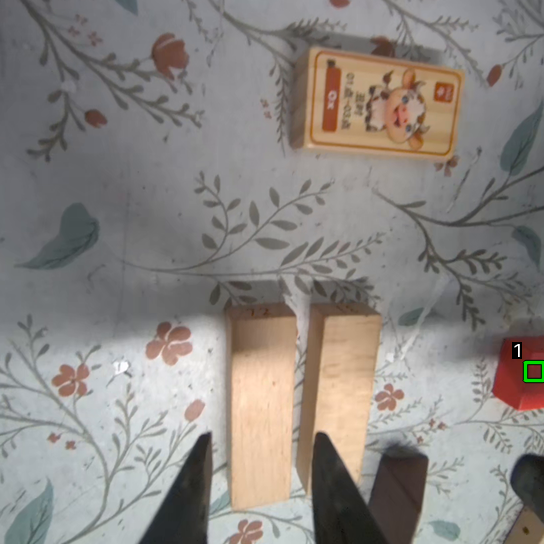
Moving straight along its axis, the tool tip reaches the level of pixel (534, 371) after 5.7 centimeters.
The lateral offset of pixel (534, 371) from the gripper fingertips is 13.0 centimeters to the right.
